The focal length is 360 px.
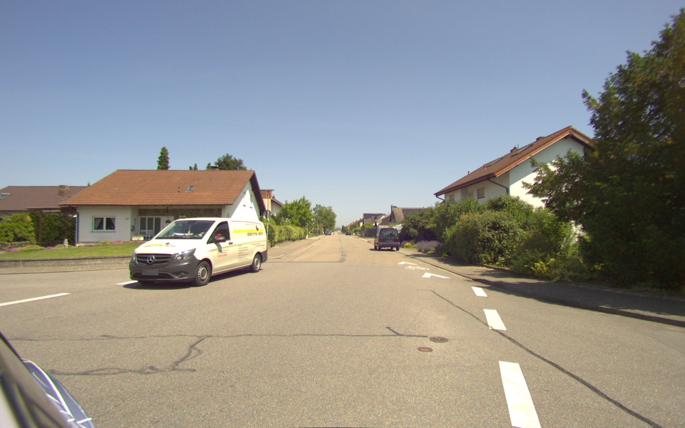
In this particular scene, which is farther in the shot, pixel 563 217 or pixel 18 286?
pixel 563 217

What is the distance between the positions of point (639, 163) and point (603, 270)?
362cm

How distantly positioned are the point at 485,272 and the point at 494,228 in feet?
9.89

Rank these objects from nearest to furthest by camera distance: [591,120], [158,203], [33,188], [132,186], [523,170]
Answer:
[591,120] → [523,170] → [158,203] → [132,186] → [33,188]

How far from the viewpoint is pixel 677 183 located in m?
8.49

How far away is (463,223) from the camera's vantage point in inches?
669

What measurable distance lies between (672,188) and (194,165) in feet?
226

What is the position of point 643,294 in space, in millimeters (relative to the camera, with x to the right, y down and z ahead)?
(6819, 1760, 7939)

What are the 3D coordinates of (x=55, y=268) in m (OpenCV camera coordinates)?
(-11.20, 2.14, 14.12)

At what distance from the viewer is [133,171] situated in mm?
37835

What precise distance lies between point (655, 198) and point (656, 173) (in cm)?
145

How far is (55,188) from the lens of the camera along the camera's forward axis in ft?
154

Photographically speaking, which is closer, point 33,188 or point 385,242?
point 385,242

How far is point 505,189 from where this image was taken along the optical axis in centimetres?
2531

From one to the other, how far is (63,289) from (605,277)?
14764 mm

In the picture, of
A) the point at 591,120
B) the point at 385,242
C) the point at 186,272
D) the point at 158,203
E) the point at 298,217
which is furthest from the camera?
the point at 298,217

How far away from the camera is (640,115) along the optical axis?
10560 millimetres

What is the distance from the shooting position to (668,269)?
331 inches

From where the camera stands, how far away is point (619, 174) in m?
9.42

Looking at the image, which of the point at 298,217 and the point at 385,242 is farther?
the point at 298,217

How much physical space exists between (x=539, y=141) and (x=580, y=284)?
67.6ft

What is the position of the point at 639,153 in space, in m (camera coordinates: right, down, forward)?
(7.93, -1.52, 9.33)

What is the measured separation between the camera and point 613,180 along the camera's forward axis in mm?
10560
